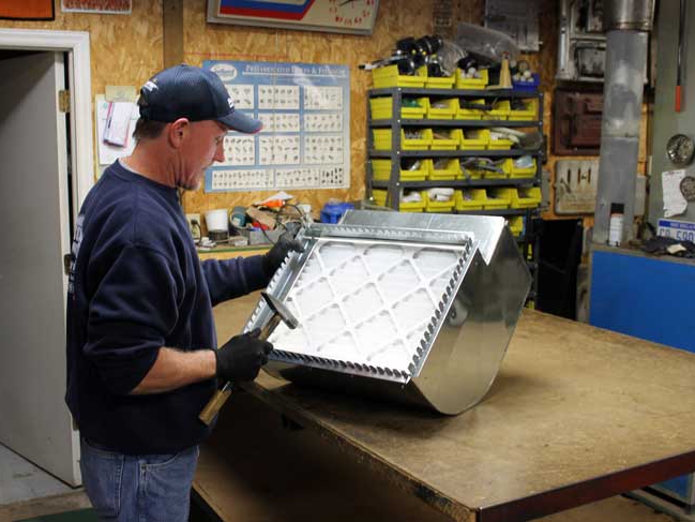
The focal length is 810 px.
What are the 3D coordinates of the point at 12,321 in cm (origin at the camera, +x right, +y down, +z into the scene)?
(-156, 28, 373)

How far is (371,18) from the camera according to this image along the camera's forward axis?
402 centimetres

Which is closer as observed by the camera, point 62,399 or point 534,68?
point 62,399

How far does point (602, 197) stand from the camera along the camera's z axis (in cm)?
379

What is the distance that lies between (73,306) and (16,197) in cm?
225

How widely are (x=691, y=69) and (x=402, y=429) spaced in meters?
3.09

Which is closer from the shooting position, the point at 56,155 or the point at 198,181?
the point at 198,181

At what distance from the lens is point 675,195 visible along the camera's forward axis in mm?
4149

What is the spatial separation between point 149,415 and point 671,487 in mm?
2367

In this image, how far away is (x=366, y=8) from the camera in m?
4.00

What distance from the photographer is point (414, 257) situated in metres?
1.80

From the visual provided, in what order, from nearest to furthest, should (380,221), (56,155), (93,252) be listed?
(93,252)
(380,221)
(56,155)

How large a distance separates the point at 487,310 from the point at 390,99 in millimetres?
2437

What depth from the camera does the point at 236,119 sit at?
167 centimetres

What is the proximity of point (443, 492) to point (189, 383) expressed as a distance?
548 millimetres

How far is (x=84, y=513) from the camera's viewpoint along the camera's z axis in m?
2.92

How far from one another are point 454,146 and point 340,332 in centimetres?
256

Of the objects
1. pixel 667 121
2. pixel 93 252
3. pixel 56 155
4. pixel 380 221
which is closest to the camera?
pixel 93 252

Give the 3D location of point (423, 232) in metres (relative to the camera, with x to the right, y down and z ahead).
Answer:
(0.17, -0.06, 1.80)

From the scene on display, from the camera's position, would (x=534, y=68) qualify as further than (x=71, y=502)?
Yes

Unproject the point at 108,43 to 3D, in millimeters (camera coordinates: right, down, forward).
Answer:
(-1020, -928, 3441)

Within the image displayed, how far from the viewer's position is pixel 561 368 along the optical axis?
200 centimetres

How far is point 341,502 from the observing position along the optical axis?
2.33 m
